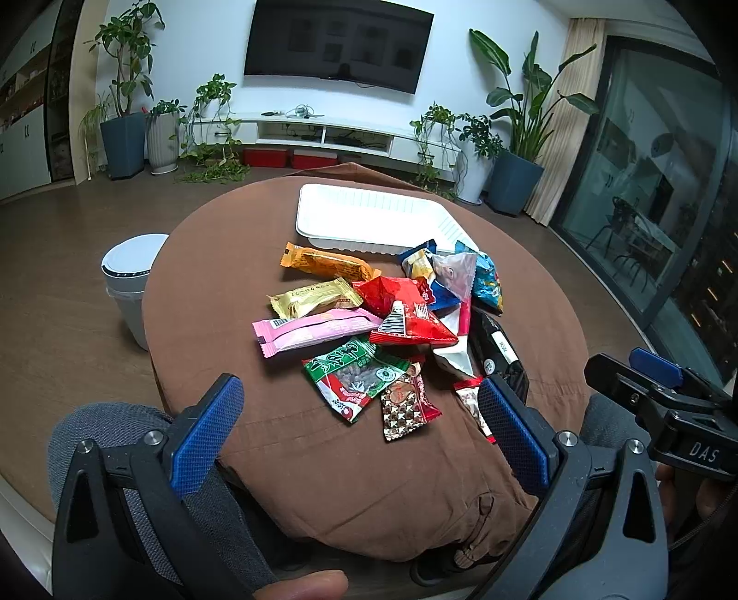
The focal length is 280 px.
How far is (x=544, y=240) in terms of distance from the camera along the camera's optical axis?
214.4 centimetres

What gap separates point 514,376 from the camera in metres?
0.259

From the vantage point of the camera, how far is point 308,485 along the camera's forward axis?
0.184m

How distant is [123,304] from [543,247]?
2.638m

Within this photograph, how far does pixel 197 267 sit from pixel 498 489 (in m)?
0.434

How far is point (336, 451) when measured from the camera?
0.210 meters

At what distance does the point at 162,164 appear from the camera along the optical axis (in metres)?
1.680

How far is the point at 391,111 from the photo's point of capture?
1.946m

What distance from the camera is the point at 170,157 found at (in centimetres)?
168.7

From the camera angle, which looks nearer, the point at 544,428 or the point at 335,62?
the point at 544,428

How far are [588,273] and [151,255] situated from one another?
2948 millimetres

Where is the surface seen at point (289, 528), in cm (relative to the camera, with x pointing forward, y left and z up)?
(15.6, 5.3, -17.3)

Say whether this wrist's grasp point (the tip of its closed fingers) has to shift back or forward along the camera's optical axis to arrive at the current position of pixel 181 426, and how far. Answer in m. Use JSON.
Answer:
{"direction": "back", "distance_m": 0.061}

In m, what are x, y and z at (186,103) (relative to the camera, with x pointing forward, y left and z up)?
(1.538, 1.367, 1.518)

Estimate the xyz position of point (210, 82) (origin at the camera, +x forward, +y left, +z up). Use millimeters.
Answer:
(1450, 1115, 1587)

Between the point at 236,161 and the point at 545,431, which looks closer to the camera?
the point at 545,431

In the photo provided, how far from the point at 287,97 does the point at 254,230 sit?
2014mm

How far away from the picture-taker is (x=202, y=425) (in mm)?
74

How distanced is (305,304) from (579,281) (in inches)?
91.76

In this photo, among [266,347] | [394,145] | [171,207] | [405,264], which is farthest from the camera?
[394,145]

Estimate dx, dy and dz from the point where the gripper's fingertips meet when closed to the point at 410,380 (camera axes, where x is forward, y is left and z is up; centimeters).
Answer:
(12.7, -4.7, -4.4)

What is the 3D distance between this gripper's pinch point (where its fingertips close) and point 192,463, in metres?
0.085

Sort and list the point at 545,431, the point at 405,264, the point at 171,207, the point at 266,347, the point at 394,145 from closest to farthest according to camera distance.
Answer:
the point at 545,431, the point at 266,347, the point at 405,264, the point at 171,207, the point at 394,145

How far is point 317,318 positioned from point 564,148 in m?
2.900

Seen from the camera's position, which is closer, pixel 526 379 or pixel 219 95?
pixel 526 379

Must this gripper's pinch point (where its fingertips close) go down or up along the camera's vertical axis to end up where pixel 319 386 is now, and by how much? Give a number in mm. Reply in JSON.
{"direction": "down", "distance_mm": 45}

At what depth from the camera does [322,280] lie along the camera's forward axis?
1.217 ft
